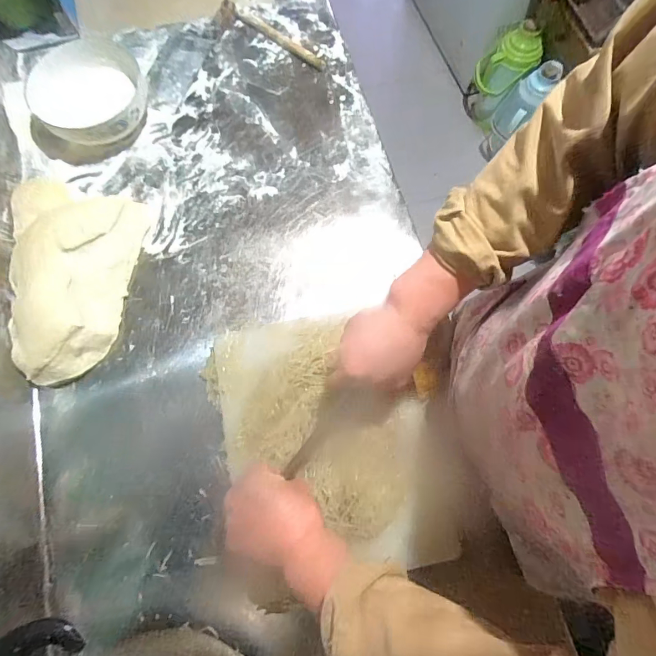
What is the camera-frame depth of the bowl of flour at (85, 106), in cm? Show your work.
Opposite edges: (87, 35), (87, 163)
Physical span across the line of sight: about 21.3 cm
Apparent span = 163 - 35 = 128 px
Focal length: about 410 px
Depth = focal length * physical span / apparent span = 410 * 21.3 / 128 = 68.2 cm
